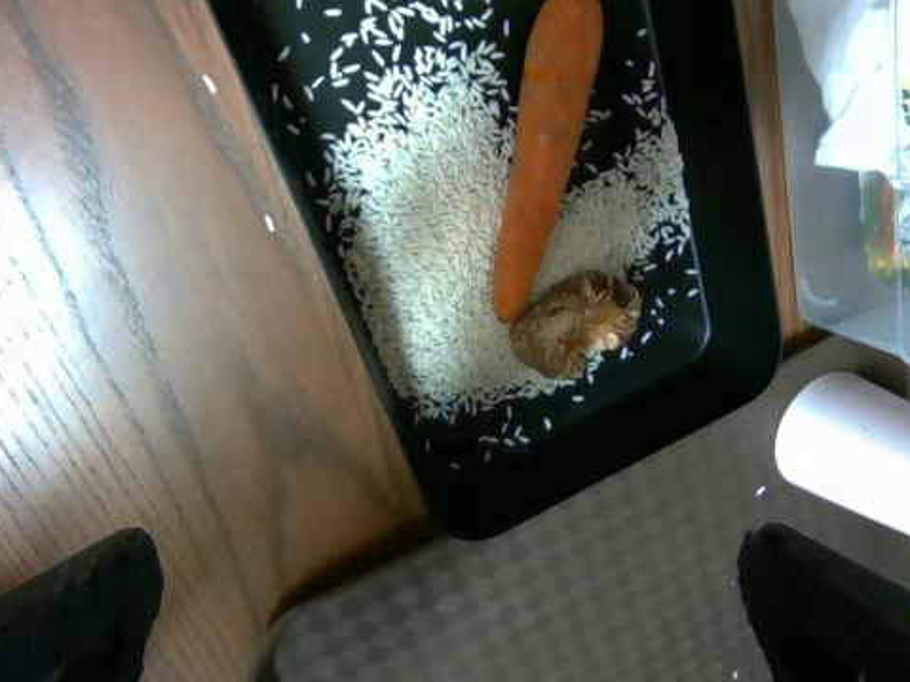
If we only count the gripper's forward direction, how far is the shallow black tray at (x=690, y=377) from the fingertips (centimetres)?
21.7 centimetres
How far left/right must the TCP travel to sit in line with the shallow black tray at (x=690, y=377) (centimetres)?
12.7 centimetres to the right
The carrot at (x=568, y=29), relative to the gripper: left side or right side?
right
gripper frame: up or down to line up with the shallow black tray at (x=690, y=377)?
down
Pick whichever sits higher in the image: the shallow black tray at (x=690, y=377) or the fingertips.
the shallow black tray at (x=690, y=377)
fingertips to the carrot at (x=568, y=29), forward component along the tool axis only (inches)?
7.6 inches
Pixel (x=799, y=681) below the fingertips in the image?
yes
